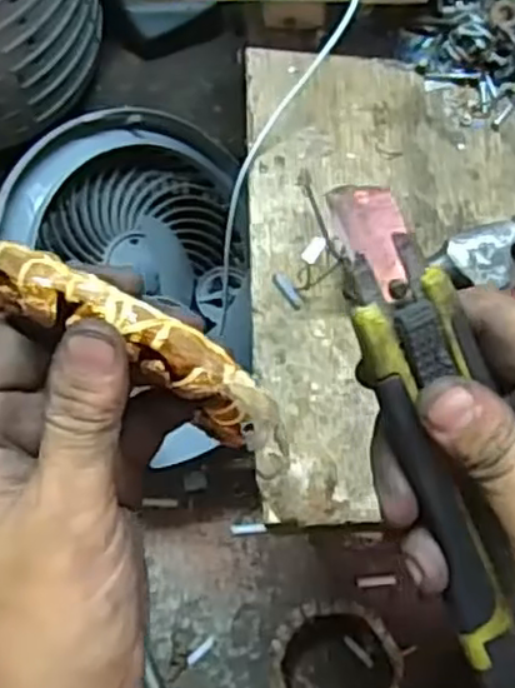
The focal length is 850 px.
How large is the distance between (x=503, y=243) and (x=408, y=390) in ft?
0.837

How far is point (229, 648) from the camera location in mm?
740

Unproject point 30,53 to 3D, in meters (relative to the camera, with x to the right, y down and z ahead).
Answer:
(-0.195, -0.250, 0.714)

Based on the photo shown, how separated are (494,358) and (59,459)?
0.119m

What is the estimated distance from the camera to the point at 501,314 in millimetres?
231

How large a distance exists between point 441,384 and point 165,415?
0.342 feet

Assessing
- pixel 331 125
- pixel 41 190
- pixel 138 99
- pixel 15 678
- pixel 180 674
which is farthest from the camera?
pixel 138 99

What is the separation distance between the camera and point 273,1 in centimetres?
50.0

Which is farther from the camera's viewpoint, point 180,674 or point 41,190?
point 180,674

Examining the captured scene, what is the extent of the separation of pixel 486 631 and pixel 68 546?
12.8cm

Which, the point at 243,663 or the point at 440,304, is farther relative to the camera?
the point at 243,663

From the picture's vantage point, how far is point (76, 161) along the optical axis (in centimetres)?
67.4

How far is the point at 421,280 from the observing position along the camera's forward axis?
0.731ft

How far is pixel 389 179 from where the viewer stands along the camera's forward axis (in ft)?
1.601

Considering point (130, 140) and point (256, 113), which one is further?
point (130, 140)

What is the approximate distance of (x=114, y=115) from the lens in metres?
0.690

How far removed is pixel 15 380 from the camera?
0.781 ft

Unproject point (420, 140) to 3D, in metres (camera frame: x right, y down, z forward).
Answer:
(0.098, -0.122, 0.496)

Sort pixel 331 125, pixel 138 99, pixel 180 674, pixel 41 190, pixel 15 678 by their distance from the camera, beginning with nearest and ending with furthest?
1. pixel 15 678
2. pixel 331 125
3. pixel 41 190
4. pixel 180 674
5. pixel 138 99

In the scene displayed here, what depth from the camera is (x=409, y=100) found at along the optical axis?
1.645 ft

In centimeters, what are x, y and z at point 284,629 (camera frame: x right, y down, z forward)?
(2.2, 22.8, 70.0)

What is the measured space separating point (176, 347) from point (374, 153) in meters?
0.302

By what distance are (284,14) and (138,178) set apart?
240mm
